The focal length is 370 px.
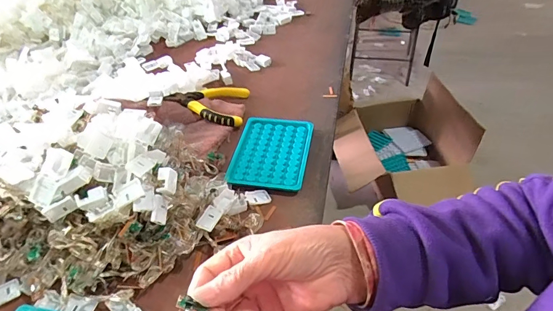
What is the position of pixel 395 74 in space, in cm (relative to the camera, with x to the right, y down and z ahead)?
(64.1, -43.9, 200.4)

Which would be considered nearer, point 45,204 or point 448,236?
point 448,236

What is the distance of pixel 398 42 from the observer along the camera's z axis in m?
2.22

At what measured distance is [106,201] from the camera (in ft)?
1.17

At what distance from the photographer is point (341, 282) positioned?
0.27 metres

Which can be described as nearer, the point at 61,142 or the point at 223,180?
the point at 61,142

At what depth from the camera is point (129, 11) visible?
2.683 ft

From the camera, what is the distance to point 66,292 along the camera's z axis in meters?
0.35

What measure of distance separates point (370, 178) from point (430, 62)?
1046mm

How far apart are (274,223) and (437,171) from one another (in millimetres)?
970

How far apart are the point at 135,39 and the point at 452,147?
1.06m

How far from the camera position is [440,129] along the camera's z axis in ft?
4.21

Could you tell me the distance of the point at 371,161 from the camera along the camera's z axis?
4.241 ft

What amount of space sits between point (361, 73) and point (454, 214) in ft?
5.95

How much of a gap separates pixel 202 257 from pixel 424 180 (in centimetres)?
102.6

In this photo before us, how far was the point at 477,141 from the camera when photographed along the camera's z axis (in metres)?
1.24

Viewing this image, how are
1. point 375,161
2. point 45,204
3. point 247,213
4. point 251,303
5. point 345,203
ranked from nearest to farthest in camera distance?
point 251,303 < point 45,204 < point 247,213 < point 375,161 < point 345,203

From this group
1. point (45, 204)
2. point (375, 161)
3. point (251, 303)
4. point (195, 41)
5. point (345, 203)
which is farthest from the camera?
point (345, 203)

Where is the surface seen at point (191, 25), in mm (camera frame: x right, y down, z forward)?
(-183, -279, 798)

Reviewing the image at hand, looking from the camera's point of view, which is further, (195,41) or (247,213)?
(195,41)

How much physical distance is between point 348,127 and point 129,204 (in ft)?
3.79

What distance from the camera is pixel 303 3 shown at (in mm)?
877

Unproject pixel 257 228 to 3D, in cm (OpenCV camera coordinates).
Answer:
(-2.1, 7.8, 40.1)
